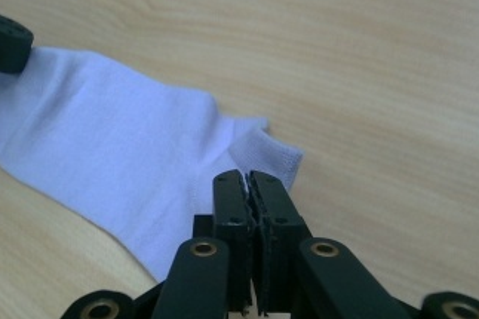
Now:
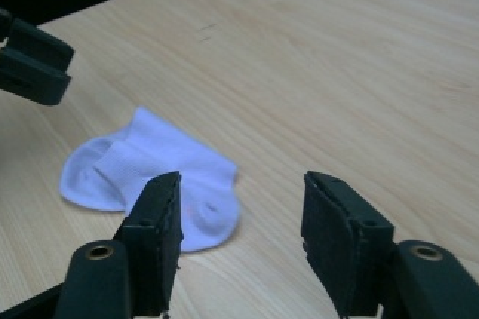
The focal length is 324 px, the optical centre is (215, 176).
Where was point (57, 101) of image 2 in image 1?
moved
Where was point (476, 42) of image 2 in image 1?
out of view
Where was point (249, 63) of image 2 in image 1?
out of view
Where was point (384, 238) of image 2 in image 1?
on the gripper
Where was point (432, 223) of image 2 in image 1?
out of view
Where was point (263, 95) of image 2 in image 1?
out of view
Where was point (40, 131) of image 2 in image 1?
out of view
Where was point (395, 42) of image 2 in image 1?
out of view
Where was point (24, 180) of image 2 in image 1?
out of view
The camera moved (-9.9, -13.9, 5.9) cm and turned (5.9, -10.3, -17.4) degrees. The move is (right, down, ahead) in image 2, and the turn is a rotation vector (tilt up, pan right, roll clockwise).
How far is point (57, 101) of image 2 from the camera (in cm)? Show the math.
In image 1: it moved, so can't triangulate
Depth by eye: about 21.2 cm
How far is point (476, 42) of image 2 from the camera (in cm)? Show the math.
In image 1: out of view, so can't triangulate
Depth by eye: about 31.7 cm
